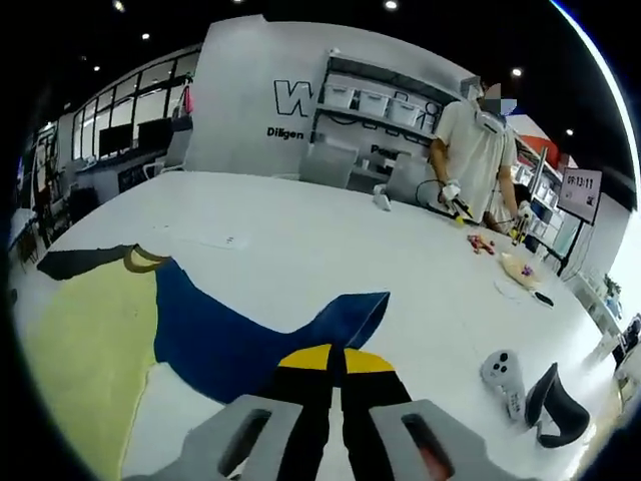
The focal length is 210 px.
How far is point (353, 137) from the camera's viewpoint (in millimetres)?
2260

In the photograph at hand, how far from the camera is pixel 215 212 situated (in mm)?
520

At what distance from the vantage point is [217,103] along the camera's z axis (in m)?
1.817

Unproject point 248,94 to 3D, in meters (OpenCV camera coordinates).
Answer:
(-1.002, -1.865, 1.865)

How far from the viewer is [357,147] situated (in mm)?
2326

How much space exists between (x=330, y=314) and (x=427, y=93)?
273.6 centimetres

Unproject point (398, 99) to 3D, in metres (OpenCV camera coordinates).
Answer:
(0.615, -1.430, 1.556)

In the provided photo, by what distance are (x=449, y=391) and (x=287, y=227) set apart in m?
0.485

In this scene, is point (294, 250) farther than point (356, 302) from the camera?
Yes

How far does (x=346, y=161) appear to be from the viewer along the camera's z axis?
5.565 feet

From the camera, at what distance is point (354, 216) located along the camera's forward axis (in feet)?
2.214

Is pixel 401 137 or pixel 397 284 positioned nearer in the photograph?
pixel 397 284

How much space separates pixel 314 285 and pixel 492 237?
3.429 feet

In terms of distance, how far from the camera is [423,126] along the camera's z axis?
2.193m

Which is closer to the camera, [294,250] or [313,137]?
[294,250]

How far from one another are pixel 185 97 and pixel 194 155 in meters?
0.824

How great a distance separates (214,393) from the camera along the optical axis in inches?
6.57

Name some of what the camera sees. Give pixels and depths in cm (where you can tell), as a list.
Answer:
- blue sleeve [230, 341]: 22.9 cm
- white shirt [471, 140]: 79.7 cm
- white controller [504, 373]
- black strap [556, 401]
